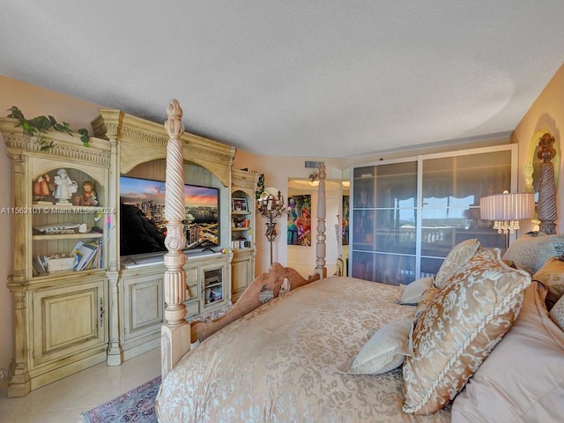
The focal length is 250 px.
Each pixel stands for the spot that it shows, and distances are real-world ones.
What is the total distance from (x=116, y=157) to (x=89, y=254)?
3.02 feet

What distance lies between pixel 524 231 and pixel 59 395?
15.3ft

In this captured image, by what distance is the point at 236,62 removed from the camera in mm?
1768

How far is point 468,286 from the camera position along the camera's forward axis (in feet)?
2.87

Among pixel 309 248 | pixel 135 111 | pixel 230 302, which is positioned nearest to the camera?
pixel 135 111

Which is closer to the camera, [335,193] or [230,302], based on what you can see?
[230,302]

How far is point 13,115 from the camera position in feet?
6.03

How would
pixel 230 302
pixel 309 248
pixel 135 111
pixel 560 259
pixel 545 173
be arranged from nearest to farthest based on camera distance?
1. pixel 560 259
2. pixel 545 173
3. pixel 135 111
4. pixel 230 302
5. pixel 309 248

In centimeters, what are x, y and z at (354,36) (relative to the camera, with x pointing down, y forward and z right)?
(-105, 151, 44)

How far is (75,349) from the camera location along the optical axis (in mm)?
2162

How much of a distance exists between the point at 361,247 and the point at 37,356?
13.3 feet

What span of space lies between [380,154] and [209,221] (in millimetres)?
3069

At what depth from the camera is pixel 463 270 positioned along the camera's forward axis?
1.05 m

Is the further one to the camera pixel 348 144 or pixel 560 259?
pixel 348 144

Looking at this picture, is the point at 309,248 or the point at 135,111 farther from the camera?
the point at 309,248

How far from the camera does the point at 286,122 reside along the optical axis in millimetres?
2916

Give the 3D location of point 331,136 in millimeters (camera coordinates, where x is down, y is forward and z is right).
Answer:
(-1035, 3461, 684)

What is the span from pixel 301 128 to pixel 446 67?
1612 mm

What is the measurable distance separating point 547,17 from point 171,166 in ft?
7.27

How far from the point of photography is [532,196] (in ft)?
6.69

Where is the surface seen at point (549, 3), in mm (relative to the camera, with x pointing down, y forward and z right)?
(-1043, 1261, 1338)

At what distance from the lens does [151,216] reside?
285cm

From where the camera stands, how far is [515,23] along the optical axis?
4.58 ft
